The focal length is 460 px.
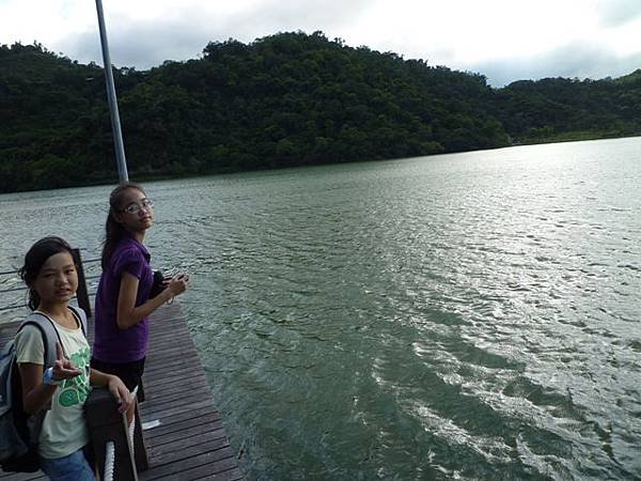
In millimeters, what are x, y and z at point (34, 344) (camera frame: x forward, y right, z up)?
(2025, -1256, -458)

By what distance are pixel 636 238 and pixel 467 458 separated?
37.5 feet

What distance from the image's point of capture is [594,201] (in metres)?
20.6

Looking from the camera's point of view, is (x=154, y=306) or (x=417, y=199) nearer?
(x=154, y=306)

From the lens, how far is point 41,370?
202cm

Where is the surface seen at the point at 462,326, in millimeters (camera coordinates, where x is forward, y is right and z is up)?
(8219, 2525, -1534)

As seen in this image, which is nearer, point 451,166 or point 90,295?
point 90,295

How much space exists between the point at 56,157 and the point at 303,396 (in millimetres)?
85358

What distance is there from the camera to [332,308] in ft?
32.4

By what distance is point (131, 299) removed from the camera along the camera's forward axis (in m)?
2.64

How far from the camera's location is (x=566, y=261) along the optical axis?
38.5ft

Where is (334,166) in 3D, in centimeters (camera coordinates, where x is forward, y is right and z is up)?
(7894, 247, 1272)

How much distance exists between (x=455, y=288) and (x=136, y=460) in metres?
8.14

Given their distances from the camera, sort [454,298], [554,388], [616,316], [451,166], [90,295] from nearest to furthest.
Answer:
[554,388] < [616,316] < [454,298] < [90,295] < [451,166]

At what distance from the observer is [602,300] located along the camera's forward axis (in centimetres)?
879

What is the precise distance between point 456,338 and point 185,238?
15.6 m

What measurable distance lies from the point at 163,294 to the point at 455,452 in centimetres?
377

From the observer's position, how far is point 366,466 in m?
4.78

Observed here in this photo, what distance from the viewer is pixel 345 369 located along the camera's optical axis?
7070 mm

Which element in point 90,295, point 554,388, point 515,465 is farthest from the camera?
point 90,295

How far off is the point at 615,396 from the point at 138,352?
5606mm

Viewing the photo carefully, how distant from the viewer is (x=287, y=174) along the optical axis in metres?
65.0

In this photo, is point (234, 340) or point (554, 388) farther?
point (234, 340)
